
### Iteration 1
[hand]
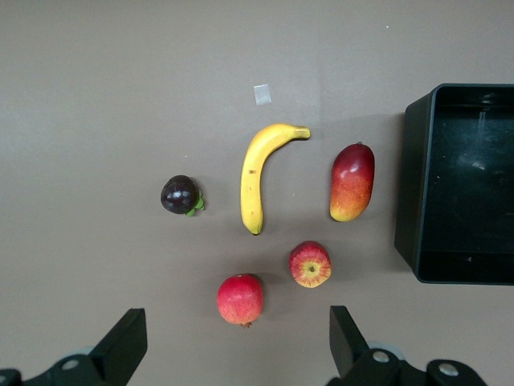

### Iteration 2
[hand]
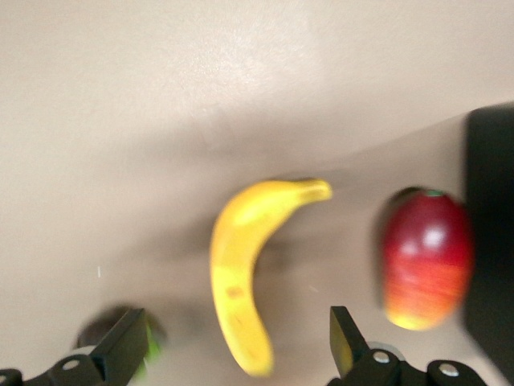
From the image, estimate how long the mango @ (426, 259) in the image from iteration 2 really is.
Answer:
About 11.4cm
